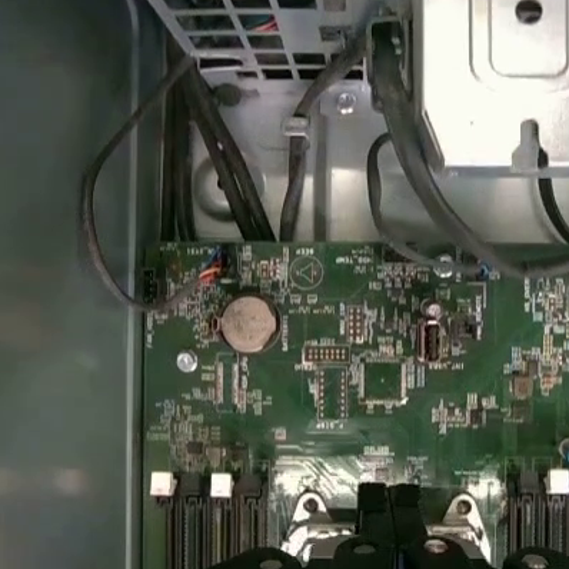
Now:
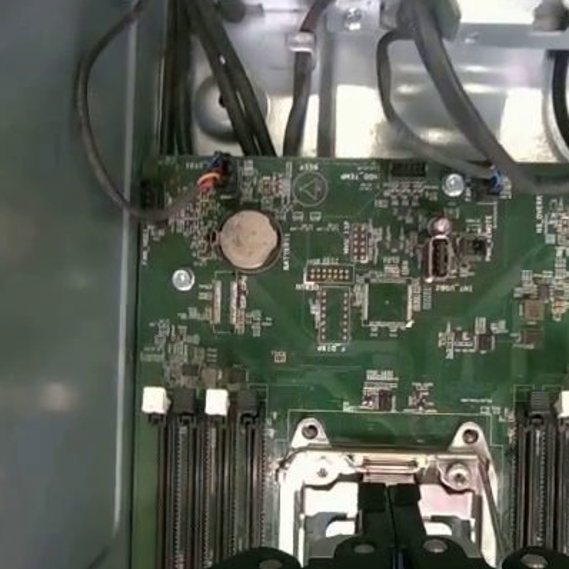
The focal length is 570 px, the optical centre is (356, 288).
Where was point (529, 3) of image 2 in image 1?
[508, 146]
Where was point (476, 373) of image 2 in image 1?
[469, 447]
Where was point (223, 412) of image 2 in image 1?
[228, 494]
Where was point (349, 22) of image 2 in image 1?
[341, 106]
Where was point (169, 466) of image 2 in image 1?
[176, 541]
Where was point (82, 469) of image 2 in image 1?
[94, 556]
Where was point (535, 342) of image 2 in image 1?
[524, 416]
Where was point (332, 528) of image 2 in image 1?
out of view
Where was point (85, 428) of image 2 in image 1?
[96, 516]
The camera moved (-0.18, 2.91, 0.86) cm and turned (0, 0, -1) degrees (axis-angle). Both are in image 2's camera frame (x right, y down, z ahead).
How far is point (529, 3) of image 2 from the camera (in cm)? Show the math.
Match in image 1: (508, 146)
Lens distortion: small
With the camera's turn undone = (508, 146) rotated by (0, 0, 1) degrees = (510, 149)
Disparity in y = 149 − 3 = 146 px
Pixels from centre = 149 − 288 = -139 px
Depth = (focal length × move down − pixels from centre × move ahead) / disparity = (570 × 2.91 − (-139) × 0.86) / 146 = (1658.7 − (-119.54)) / 146 = 1778.24 / 146 = 12.2 cm
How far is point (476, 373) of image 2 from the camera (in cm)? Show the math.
Match in image 1: (469, 447)
Lens distortion: small
With the camera's turn undone = (469, 447) rotated by (0, 0, 1) degrees = (466, 449)
Disparity in y = 449 − 373 = 76 px
Pixels from centre = 449 − 288 = 161 px
Depth = (focal length × move down − pixels from centre × move ahead) / disparity = (570 × 2.91 − 161 × 0.86) / 76 = (1658.7 − 138.46) / 76 = 1520.24 / 76 = 20.0 cm
